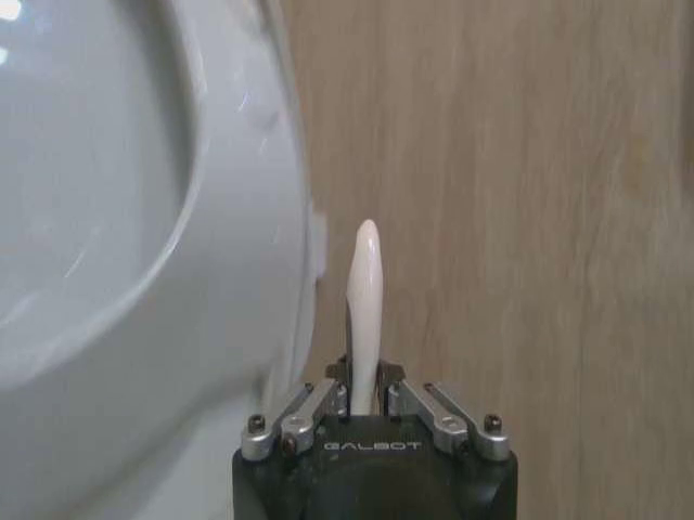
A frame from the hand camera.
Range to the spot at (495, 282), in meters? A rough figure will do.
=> 0.47 meters.
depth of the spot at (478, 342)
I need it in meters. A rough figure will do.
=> 0.48 meters.
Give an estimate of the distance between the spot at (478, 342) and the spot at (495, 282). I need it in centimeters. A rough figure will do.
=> 7 centimeters.
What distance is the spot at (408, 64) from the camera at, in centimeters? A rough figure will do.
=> 55 centimeters.
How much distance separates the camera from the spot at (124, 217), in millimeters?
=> 225 millimeters.
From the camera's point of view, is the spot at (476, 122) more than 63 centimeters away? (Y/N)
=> N.
